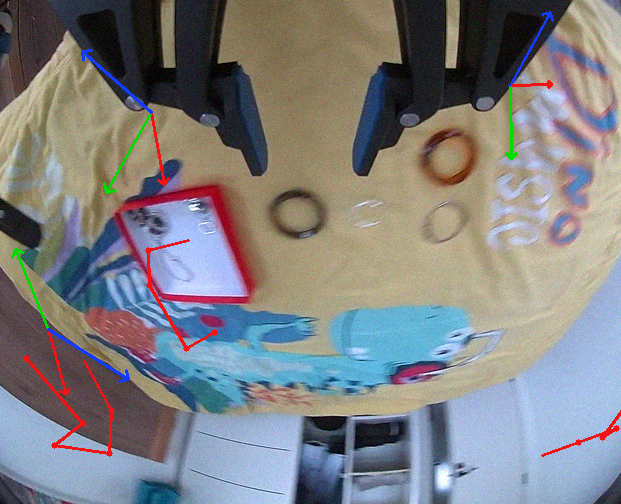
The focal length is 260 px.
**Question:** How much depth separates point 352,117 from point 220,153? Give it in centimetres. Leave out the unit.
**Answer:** 4

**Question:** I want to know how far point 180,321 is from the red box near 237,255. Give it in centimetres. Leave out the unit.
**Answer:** 34

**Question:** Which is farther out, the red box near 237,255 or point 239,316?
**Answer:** point 239,316

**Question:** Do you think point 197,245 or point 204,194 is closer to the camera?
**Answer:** point 204,194

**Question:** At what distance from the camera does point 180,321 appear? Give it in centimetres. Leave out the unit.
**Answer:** 58

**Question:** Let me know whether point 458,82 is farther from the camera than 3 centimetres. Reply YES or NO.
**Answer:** YES

